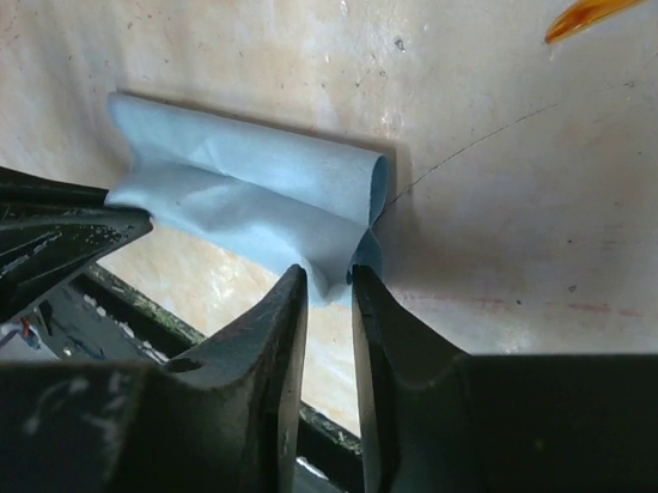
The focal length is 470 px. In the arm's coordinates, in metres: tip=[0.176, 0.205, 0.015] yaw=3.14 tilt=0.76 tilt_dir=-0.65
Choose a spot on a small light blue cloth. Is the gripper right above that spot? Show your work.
Small light blue cloth: pixel (284, 199)
Where the gripper would land: (331, 273)
Offset right in the image ~ -0.020 m
Offset up in the image ~ 0.020 m
Image right, in the arm's axes = (cos(yaw), sin(yaw)) = (cos(3.14), sin(3.14)) = (-1.000, 0.002)
Image up, in the arm's axes = (-sin(yaw), cos(yaw)) = (-0.002, -1.000)
Move = offset right * image right + offset up * image up = -0.020 * (-1.000, 0.002) + 0.020 * (-0.002, -1.000) = (0.020, -0.020) m
Target = tip + move = (0.176, 0.205) + (0.020, -0.020) = (0.196, 0.185) m
Distance to move = sqrt(0.020**2 + (-0.020)**2) = 0.028 m
Lined up (within 0.02 m)? 0.028 >= 0.02, so no
